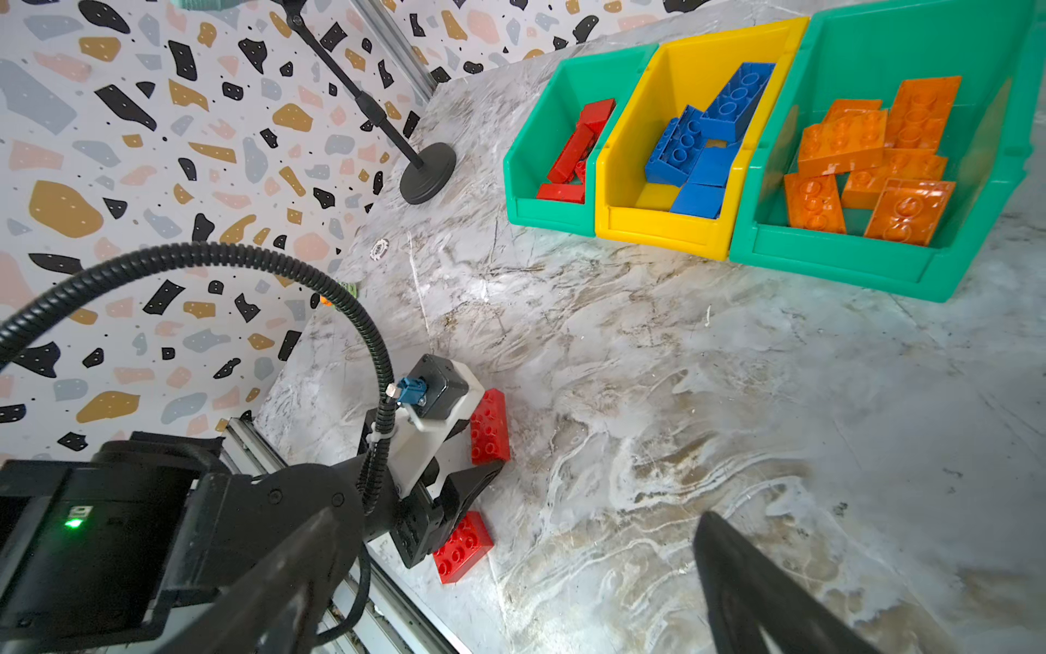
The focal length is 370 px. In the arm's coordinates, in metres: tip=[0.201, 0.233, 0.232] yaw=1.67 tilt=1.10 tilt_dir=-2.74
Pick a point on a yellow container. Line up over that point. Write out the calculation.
Yellow container: pixel (692, 66)
Spot straight below the gripper: (671, 555)
Error right in the picture ≈ 0.109 m
Error up in the picture ≈ 0.373 m
Picture right, in the arm's axes = (cos(yaw), sin(yaw)) = (cos(1.67), sin(1.67)) = (-0.099, 0.995)
Picture up, in the arm's axes = (-sin(yaw), cos(yaw)) = (-0.995, -0.099)
Move = error right × picture right + error up × picture up = 0.109 × (-0.099, 0.995) + 0.373 × (-0.995, -0.099) = (-0.382, 0.072) m
Target = tip + move = (0.201, 0.233) + (-0.382, 0.072) = (-0.181, 0.305) m
Distance to move = √((-0.382)² + 0.072²) = 0.389 m
Lined up before moving (within 0.02 m)? 0.389 ≥ 0.02, so no
